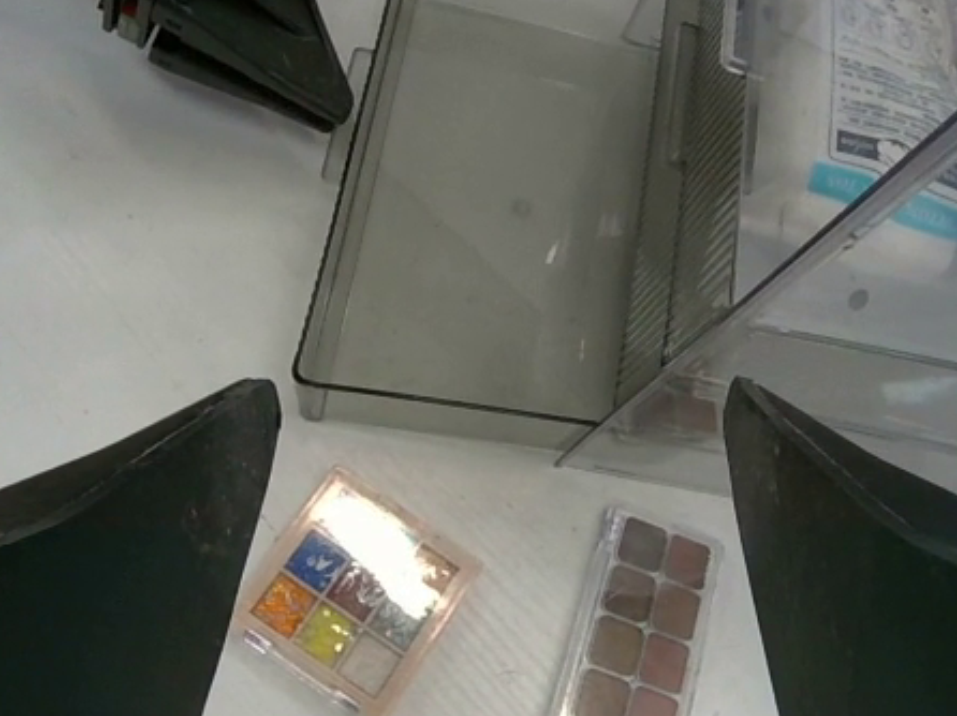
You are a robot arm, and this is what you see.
> To list the multicolour palette at (357, 597) after the long brown-toned palette at (631, 663) when naming things across the image from one edge to the other, which edge, left or right, do you begin at? Return JSON.
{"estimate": "right"}
> To have a horizontal scan of the image reach the multicolour palette at (357, 597) only after the long brown-toned palette at (631, 663), should it begin at the left or right edge? Return JSON.
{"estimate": "right"}
